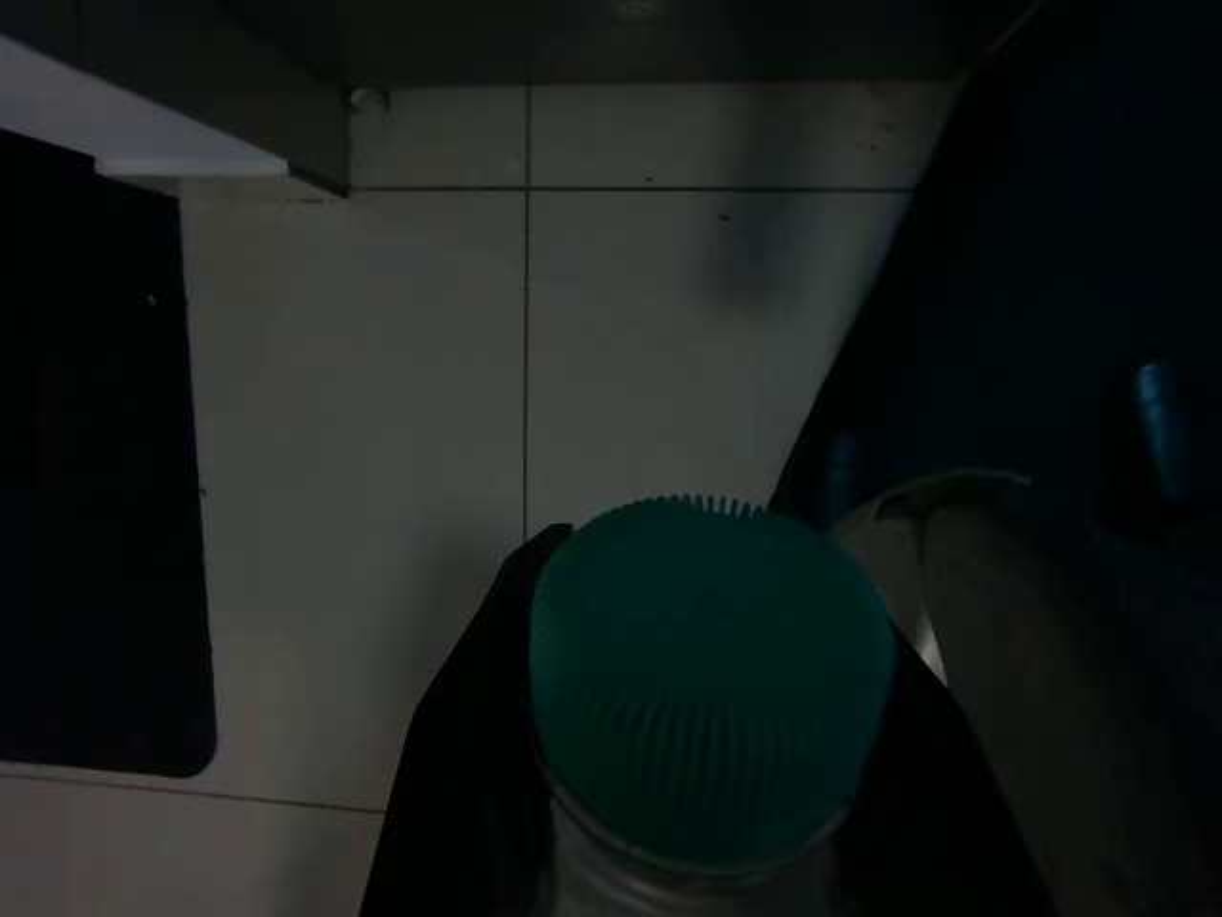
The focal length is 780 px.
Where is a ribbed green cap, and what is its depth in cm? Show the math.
Pixel: (715, 650)
Edges: (658, 854), (745, 507)
Size in the image = sqrt((745 - 658)^2 + (854 - 507)^2) = 358 px
Real size ≈ 3.2 cm
Distance from the camera = focal length * real size / size in the image = 780 * 3.2 / 358 = 7.0 cm
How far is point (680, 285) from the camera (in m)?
0.633
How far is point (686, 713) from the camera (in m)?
0.062
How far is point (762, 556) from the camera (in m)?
0.072
